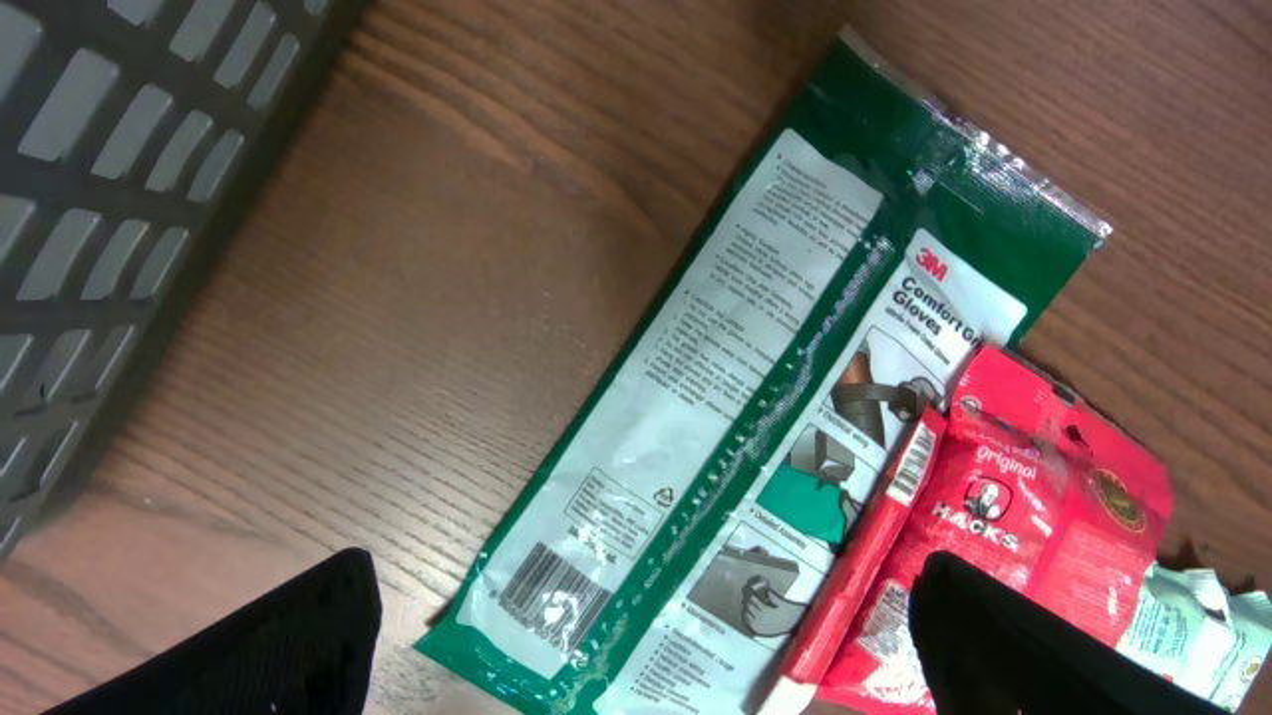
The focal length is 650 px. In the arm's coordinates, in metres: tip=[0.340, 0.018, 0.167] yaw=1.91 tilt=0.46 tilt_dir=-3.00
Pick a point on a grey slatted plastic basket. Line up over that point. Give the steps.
Grey slatted plastic basket: pixel (156, 88)
Where the gripper would land: (598, 439)
Gap right in the picture ≈ -0.114 m
Gap up in the picture ≈ 0.100 m
Picture right, in the arm's axes = (cos(yaw), sin(yaw)) = (cos(1.91), sin(1.91)) = (-0.333, 0.943)
Picture up, in the arm's axes = (-sin(yaw), cos(yaw)) = (-0.943, -0.333)
Move = gap right · picture right + gap up · picture up = -0.114 · (-0.333, 0.943) + 0.100 · (-0.943, -0.333) = (-0.056, -0.141) m
Target = tip + move = (0.340, 0.018) + (-0.056, -0.141) = (0.284, -0.123) m
Length of the move = √((-0.056)² + (-0.141)²) = 0.152 m
Lined up before moving (within 0.02 m)? 0.152 ≥ 0.02, so no
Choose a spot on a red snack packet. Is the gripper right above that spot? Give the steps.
Red snack packet: pixel (1044, 499)
Where the gripper would land: (598, 439)
Gap right in the picture ≈ 0.172 m
Gap up in the picture ≈ -0.020 m
Picture right, in the arm's axes = (cos(yaw), sin(yaw)) = (cos(1.91), sin(1.91)) = (-0.333, 0.943)
Picture up, in the arm's axes = (-sin(yaw), cos(yaw)) = (-0.943, -0.333)
Move = gap right · picture right + gap up · picture up = 0.172 · (-0.333, 0.943) + (-0.020) · (-0.943, -0.333) = (-0.038, 0.169) m
Target = tip + move = (0.340, 0.018) + (-0.038, 0.169) = (0.302, 0.187) m
Length of the move = √((-0.038)² + 0.169²) = 0.173 m
Lined up (within 0.02 m)? 0.173 ≥ 0.02, so no
